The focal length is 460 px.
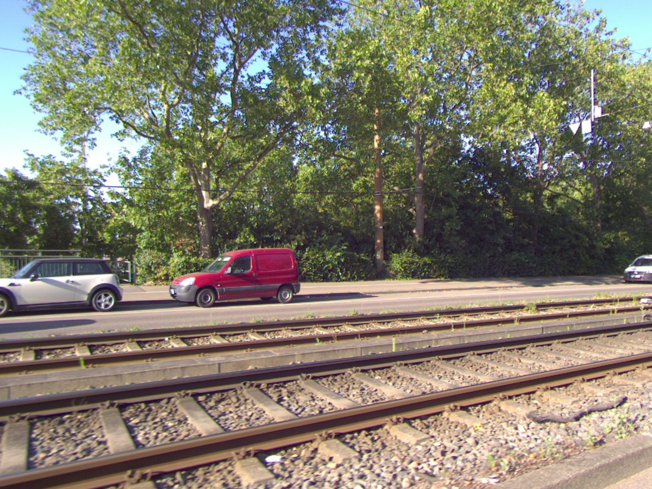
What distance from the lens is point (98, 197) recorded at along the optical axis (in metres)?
21.9

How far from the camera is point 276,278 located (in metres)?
15.0

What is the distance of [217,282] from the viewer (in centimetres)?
1396

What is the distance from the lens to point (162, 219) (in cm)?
1939

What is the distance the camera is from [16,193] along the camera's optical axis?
1768 centimetres

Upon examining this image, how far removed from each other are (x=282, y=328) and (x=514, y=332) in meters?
4.04

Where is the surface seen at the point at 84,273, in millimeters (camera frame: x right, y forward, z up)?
(-6481, 12260, -756)

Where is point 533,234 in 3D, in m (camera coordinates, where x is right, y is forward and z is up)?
(14.46, 32.57, 0.67)

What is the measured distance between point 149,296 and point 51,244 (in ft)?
25.1

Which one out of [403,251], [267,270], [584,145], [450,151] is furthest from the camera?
[584,145]

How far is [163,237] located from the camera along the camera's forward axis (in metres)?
22.2

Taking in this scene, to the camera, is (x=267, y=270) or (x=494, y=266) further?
(x=494, y=266)

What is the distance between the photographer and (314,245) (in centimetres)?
2302

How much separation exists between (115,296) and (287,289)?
5279 millimetres

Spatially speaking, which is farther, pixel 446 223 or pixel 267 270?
pixel 446 223

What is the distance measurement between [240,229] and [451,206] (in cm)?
1230

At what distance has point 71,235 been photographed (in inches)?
807

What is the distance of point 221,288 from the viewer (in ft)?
46.0

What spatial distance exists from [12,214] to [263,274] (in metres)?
11.1

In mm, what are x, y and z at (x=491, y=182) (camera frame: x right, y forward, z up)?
(11034, 31252, 3991)

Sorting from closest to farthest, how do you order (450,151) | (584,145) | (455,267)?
(455,267) < (450,151) < (584,145)

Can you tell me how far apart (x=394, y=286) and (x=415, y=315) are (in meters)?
10.5

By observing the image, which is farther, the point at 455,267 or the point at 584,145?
the point at 584,145
